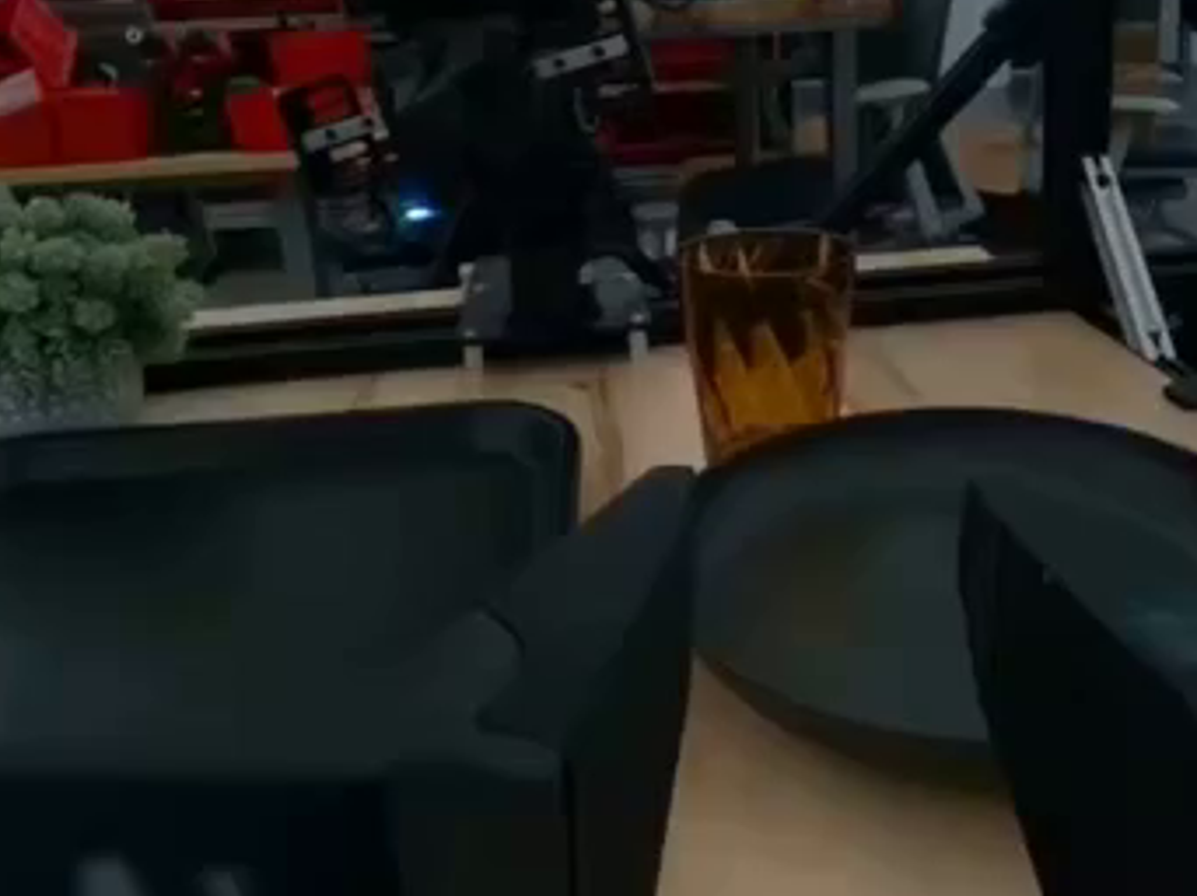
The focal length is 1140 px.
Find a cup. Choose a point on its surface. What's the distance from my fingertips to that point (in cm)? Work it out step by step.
Where the fingertips would meet: at (849, 533), depth ≈ 11.0 cm
Cup: at (761, 379), depth ≈ 53.6 cm
Forward = object depth - fingertip depth = 53.6 - 11.0 = 42.6 cm
Right of the fingertips ≈ -0.2 cm
Down from the fingertips ≈ 0.2 cm
Straight-line distance = √(forward² + right² + down²) = √(42.6² + (-0.2)² + 0.2²) = 42.6 cm
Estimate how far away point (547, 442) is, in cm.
57.2
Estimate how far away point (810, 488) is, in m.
0.52
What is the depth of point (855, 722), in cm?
34.9
